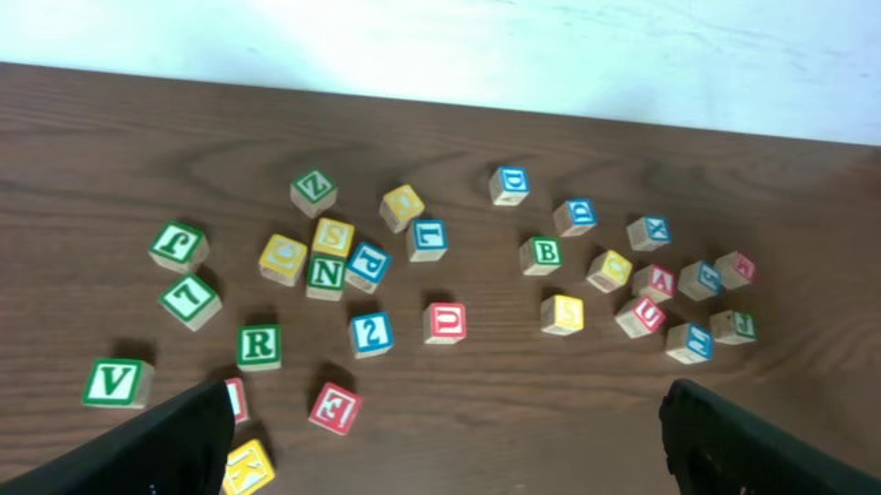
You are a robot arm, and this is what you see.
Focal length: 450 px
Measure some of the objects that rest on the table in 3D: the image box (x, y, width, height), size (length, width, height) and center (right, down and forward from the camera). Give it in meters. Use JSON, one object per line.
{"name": "green letter block", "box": [149, 221, 60, 53], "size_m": [0.034, 0.033, 0.030], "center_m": [-0.208, 0.004, 0.360]}
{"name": "yellow letter block", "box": [259, 234, 48, 52], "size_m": [0.033, 0.031, 0.031], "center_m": [-0.133, 0.014, 0.380]}
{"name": "green letter block", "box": [307, 254, 39, 47], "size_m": [0.033, 0.028, 0.031], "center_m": [-0.100, 0.028, 0.385]}
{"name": "green letter block", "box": [290, 169, 47, 50], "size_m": [0.034, 0.033, 0.030], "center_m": [-0.116, -0.047, 0.412]}
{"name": "yellow letter block", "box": [380, 184, 44, 48], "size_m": [0.034, 0.033, 0.030], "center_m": [-0.039, -0.034, 0.432]}
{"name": "yellow letter block", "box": [541, 296, 43, 40], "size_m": [0.033, 0.033, 0.032], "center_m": [0.117, 0.069, 0.438]}
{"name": "green letter block", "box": [519, 236, 44, 39], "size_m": [0.033, 0.032, 0.031], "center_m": [0.101, 0.012, 0.458]}
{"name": "yellow letter block", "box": [586, 250, 46, 43], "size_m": [0.035, 0.032, 0.032], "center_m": [0.175, 0.027, 0.475]}

